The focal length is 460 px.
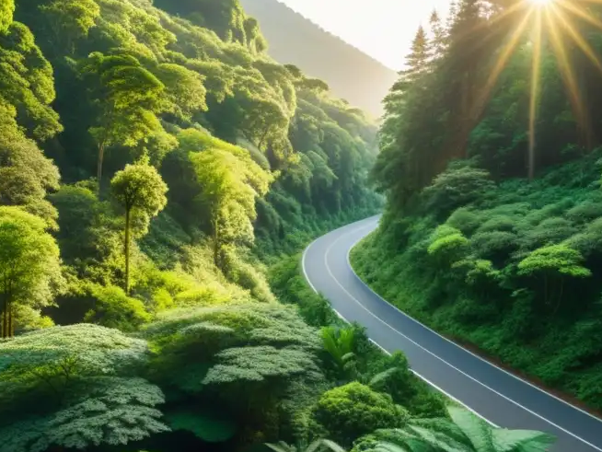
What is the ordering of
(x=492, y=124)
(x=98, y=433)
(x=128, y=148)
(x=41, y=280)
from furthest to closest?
(x=492, y=124) → (x=128, y=148) → (x=41, y=280) → (x=98, y=433)

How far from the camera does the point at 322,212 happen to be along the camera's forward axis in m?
53.8

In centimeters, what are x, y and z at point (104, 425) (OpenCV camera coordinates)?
(-366, 374, 851)

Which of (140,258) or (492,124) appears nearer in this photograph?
(140,258)

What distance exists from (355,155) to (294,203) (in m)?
21.2

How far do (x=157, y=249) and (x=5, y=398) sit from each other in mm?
13837

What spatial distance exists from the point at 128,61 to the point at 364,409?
16246 millimetres

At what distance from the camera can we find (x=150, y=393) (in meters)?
9.54

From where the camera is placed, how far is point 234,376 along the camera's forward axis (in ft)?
32.4

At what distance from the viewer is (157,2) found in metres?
52.0

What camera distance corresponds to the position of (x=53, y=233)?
17954mm

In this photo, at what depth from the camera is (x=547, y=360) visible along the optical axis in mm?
15698

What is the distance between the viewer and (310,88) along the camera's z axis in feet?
217

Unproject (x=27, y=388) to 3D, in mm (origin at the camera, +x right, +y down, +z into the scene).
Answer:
(-5529, 3312, 9330)

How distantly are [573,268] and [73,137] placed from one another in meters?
22.8

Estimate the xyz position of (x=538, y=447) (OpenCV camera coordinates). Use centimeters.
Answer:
(317, 297, 587)

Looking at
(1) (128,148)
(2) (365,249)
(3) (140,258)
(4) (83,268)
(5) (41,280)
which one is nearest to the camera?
(5) (41,280)

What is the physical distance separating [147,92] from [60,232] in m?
6.63

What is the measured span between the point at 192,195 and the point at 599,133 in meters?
24.5

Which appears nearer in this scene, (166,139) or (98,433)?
(98,433)

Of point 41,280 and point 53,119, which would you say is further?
point 53,119

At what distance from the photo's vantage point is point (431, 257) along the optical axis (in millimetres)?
23935

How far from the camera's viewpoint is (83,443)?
7.90 m
